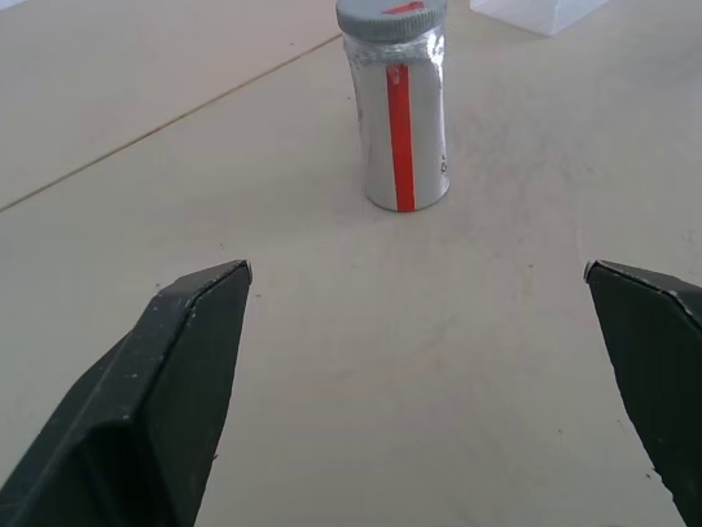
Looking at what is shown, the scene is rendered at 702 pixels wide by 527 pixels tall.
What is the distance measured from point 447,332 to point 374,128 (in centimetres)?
10.0

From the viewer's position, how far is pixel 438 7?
206 millimetres

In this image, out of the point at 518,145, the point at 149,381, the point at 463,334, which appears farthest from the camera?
the point at 518,145

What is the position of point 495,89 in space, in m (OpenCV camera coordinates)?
(0.096, -0.115, 0.332)

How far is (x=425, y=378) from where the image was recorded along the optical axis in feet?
0.656

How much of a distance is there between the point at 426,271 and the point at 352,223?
5.2cm

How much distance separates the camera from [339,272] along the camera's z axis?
0.811ft

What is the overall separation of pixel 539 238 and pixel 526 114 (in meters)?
0.106

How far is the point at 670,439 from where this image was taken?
2.94 inches

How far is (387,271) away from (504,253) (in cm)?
5.6

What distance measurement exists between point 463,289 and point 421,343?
0.115 feet

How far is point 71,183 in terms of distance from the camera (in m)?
0.330

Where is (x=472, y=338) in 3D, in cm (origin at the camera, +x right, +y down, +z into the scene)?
(5.0, 3.1, 21.0)

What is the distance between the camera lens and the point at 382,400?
0.640 ft

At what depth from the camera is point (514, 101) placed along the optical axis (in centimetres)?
32.0

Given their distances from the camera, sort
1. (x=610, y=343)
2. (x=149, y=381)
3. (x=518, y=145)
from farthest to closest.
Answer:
(x=518, y=145)
(x=610, y=343)
(x=149, y=381)

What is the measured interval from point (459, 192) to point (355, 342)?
10.8 centimetres

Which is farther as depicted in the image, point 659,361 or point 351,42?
point 351,42

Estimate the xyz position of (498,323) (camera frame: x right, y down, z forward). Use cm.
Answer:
(6.2, 2.5, 21.3)

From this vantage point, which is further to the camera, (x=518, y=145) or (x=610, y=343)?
(x=518, y=145)

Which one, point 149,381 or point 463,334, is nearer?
point 149,381

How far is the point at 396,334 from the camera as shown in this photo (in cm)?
21.7

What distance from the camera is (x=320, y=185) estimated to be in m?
0.293
